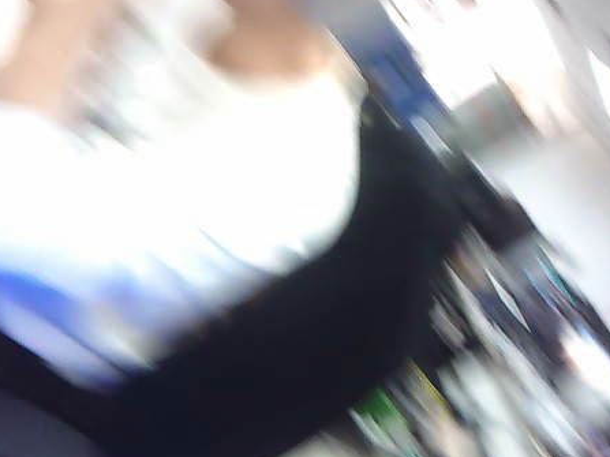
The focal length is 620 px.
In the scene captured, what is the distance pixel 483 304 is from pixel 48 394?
2.558 metres

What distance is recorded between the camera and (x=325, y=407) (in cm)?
74.0

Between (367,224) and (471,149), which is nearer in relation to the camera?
(367,224)

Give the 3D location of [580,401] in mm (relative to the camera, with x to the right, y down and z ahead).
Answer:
(1172, 739, 2662)

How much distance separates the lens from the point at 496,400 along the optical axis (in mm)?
2628

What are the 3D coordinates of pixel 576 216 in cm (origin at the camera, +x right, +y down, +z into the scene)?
(192.4, -8.5, 447.6)

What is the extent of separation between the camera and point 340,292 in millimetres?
749

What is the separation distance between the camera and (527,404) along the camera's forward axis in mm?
2622

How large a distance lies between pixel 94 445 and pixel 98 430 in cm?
5.4

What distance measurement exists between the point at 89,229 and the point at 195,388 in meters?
0.323

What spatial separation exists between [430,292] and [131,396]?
390 millimetres

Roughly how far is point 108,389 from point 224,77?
42.6 cm

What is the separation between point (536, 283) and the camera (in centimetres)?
311.1

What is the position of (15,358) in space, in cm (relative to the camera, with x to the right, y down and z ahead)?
(-35.0, 15.7, 73.9)

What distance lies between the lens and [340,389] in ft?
2.427

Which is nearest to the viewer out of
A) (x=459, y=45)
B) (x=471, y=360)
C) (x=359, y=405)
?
(x=359, y=405)

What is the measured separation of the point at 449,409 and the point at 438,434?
0.121 m

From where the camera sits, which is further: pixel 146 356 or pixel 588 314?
pixel 588 314

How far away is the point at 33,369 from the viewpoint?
747 mm

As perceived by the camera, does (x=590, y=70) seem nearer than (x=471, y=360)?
No

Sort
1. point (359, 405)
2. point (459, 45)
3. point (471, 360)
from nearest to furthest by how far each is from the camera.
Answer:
1. point (359, 405)
2. point (471, 360)
3. point (459, 45)

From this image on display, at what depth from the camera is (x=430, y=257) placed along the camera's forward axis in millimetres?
748

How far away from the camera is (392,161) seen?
756 millimetres
